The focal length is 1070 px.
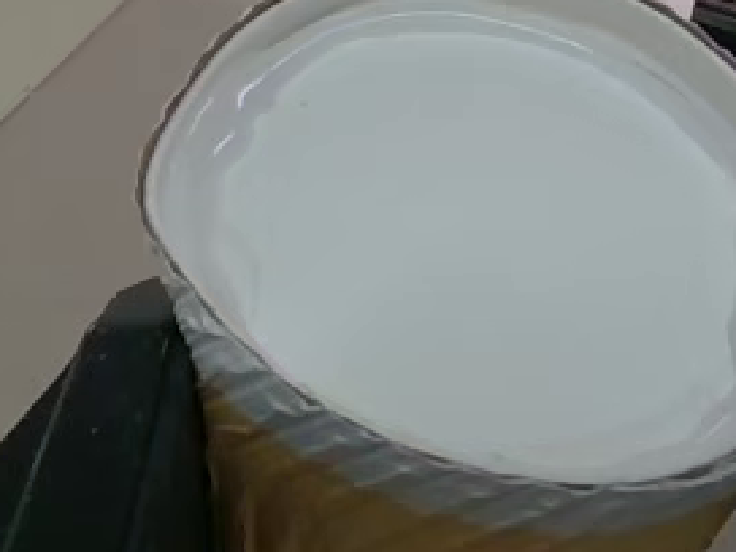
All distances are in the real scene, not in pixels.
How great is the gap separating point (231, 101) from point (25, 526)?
0.042 m

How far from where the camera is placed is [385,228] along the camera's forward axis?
0.278 ft

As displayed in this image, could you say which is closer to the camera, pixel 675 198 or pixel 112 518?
pixel 112 518

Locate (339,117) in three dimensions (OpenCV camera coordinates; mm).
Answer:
(-2, -14, 92)

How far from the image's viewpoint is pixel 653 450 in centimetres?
7.2

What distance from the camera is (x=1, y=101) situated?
0.428 metres

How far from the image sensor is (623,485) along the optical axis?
2.72 inches

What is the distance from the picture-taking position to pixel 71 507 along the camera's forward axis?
64mm

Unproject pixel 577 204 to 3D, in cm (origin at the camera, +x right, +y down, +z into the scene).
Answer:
(1.7, -0.6, 8.9)

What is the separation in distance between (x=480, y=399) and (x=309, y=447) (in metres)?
0.012

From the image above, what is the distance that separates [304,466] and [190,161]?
28 millimetres

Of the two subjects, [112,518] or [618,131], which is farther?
[618,131]

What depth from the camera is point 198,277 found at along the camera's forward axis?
7.7 centimetres

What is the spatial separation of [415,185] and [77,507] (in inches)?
1.53

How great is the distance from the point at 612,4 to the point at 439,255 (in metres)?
0.033

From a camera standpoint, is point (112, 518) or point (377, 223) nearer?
point (112, 518)

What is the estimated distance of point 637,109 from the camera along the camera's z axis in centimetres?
9.5

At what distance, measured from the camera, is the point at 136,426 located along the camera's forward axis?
6.9 cm

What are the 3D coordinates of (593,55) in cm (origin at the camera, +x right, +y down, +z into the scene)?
(2.1, -2.0, 9.8)

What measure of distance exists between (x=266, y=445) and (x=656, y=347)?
2.9 centimetres

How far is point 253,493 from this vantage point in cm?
7.8
